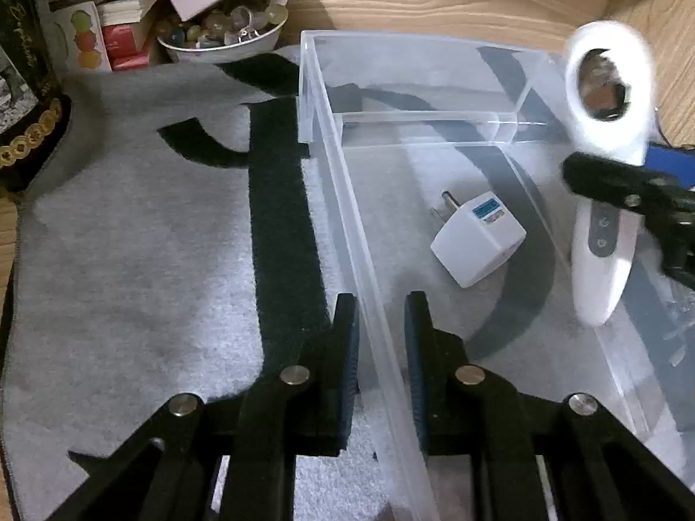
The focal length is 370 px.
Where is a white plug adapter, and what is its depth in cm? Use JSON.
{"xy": [476, 239], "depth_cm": 16.2}
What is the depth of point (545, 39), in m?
0.412
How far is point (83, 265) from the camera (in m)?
0.146
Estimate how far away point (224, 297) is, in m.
0.158
